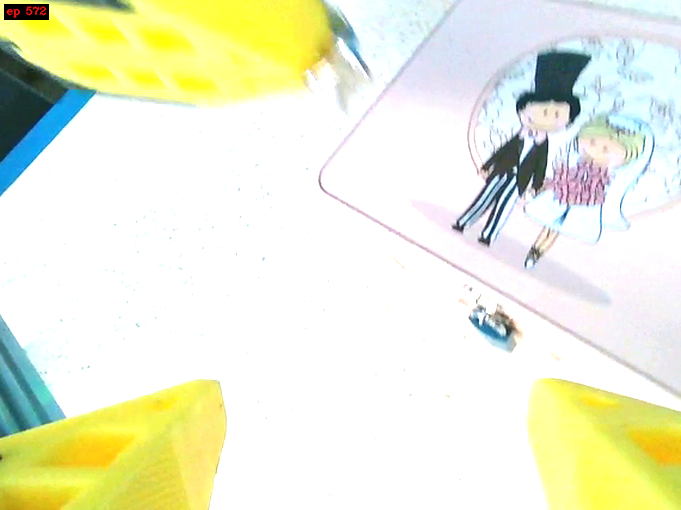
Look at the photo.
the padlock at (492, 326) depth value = 240 millimeters
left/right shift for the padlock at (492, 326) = right 62 millimeters
